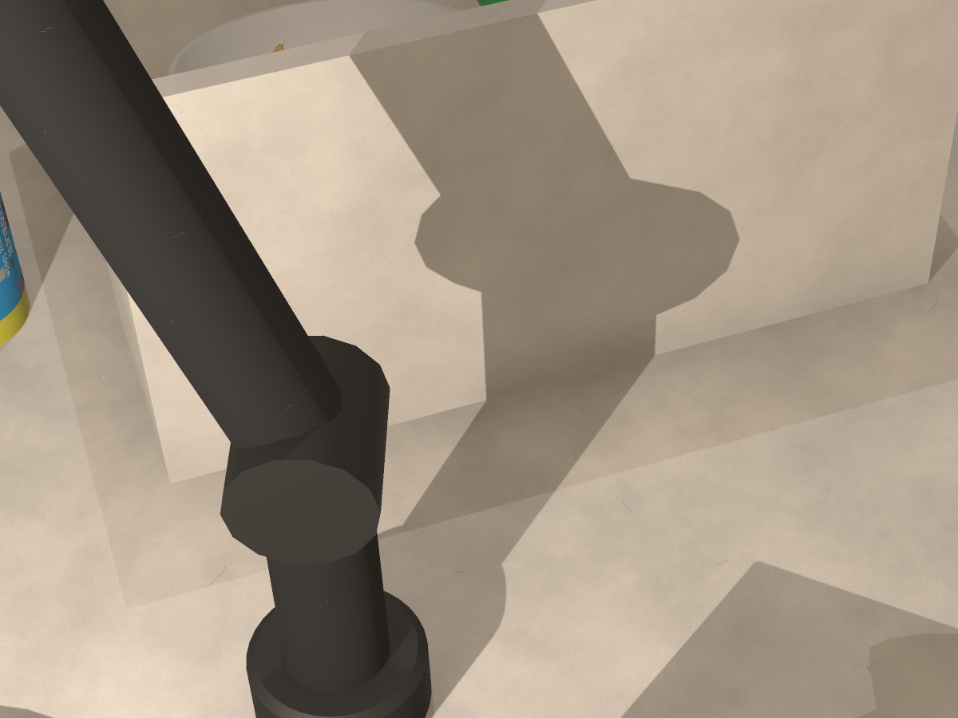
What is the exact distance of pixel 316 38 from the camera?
3.547 feet

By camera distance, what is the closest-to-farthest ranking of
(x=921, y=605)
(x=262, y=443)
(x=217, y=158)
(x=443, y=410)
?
1. (x=262, y=443)
2. (x=217, y=158)
3. (x=921, y=605)
4. (x=443, y=410)

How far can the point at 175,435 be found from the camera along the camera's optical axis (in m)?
0.91

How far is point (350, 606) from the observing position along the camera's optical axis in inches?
29.90

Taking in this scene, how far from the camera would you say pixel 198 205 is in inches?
24.77

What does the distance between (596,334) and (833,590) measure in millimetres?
175

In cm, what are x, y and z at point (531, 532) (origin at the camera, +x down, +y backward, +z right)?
(8.0, -89.6, 2.4)

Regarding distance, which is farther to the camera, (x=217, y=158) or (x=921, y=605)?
(x=921, y=605)

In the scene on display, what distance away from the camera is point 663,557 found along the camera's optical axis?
883 mm

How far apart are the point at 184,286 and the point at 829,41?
365 millimetres

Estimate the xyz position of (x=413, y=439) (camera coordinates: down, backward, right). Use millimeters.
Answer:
(39, -940, -31)

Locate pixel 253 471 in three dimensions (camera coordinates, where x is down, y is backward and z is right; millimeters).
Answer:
(40, -686, -79)

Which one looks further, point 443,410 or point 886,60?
point 443,410

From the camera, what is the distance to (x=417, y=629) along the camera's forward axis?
2.678 feet

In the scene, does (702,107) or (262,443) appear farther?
(702,107)

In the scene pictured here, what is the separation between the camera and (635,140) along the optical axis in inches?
34.43

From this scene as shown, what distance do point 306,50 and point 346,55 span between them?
17mm

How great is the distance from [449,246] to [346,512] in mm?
212

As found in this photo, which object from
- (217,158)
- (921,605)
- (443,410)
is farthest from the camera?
(443,410)

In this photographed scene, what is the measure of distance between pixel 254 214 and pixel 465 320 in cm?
13.0

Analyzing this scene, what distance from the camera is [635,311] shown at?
3.116ft

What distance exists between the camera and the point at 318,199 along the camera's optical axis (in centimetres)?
83.9

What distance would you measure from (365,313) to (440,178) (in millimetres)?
79
